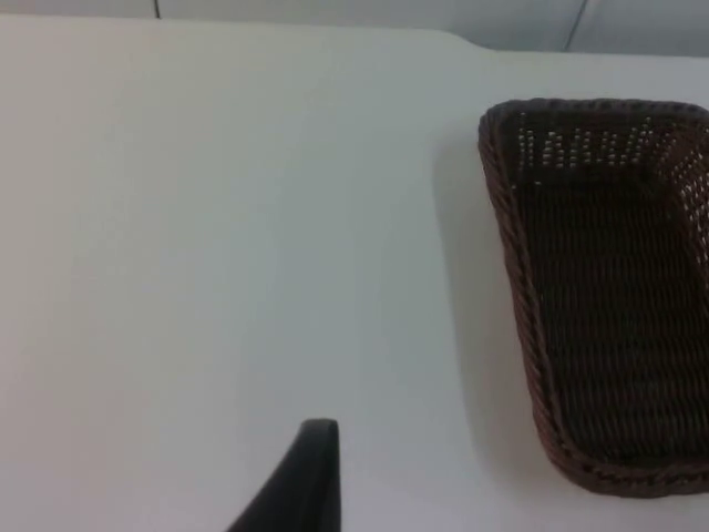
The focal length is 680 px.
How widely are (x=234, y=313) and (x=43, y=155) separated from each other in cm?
20.1

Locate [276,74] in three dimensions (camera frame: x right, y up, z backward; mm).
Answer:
(-71, 176, -591)

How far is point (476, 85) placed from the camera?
0.609m

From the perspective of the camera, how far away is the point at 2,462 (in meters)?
0.394

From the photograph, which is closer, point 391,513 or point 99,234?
point 391,513

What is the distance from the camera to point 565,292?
479mm

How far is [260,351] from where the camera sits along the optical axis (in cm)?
44.5

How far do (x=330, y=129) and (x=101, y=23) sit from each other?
0.231 metres

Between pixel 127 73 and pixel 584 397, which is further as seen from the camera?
pixel 127 73

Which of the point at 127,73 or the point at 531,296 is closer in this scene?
the point at 531,296

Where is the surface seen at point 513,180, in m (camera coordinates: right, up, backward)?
(0.119, 0.076, -0.525)

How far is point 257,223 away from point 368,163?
0.106m

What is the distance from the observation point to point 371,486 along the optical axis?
404 mm

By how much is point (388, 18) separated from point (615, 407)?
406 mm

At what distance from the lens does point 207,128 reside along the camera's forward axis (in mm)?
550

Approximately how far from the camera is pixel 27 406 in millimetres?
413

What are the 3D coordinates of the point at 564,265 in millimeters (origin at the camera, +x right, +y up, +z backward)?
(148, 9, -492)

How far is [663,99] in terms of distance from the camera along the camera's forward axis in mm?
623

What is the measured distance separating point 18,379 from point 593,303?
0.379 m

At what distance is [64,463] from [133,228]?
170mm

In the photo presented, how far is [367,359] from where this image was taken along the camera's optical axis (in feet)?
1.472
